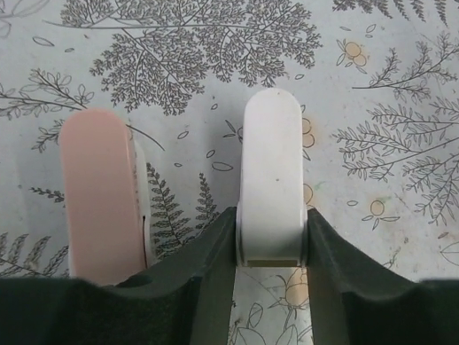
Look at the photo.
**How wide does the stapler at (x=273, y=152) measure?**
22 millimeters.

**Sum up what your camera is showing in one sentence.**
My dark gripper fingers are positioned around the near end of a white, round-ended object, with a similar pink-topped one to its left on a plant-patterned surface.

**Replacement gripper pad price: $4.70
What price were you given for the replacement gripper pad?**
The replacement gripper pad is priced at $4.70.

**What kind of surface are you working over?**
It is a pale surface printed with line drawings of ferns, leafy sprigs and small orange fruits or flowers.

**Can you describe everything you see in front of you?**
Two long objects with rounded ends lie on a pale surface with a botanical print. The one on the left has a pink top, and the one nearer the middle is white, with its near end between the tips of my dark gripper fingers. The fingers reach in from the bottom of the view.

